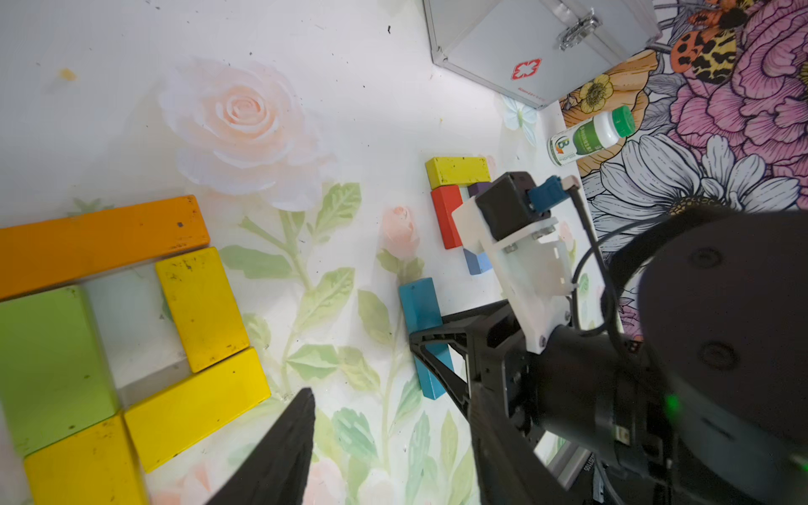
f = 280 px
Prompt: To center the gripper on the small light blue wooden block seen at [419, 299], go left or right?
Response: Right.

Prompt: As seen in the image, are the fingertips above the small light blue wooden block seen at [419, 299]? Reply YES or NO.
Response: NO.

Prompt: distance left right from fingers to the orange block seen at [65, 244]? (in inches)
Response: Left: 6.2 inches.

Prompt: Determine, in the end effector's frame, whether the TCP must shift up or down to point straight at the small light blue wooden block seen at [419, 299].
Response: Down.

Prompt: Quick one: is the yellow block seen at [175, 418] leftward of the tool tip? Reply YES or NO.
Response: YES.

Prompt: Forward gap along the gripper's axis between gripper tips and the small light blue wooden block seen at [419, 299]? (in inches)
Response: 5.3 inches.

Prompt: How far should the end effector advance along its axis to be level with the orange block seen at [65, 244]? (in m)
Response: 0.058 meters.

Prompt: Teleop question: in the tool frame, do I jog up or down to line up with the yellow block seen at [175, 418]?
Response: Down.

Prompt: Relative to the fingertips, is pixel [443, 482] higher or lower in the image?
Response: Lower.

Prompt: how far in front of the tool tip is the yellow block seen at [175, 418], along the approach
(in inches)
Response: 1.1 inches.

